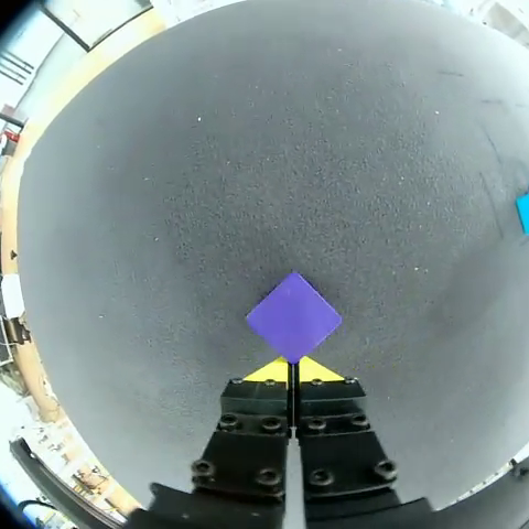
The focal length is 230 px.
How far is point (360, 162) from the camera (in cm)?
12.0
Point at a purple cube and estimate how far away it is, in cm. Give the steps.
Pixel: (293, 317)
Endpoints: (268, 344), (320, 294)
Size in the image = sqrt((320 - 268)^2 + (344 - 294)^2) = 72 px
Actual size ≈ 3.1 cm
Depth = focal length * actual size / size in the image = 230 * 3.1 / 72 = 9.9 cm
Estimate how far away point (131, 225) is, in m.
0.124
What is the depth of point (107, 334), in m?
0.127
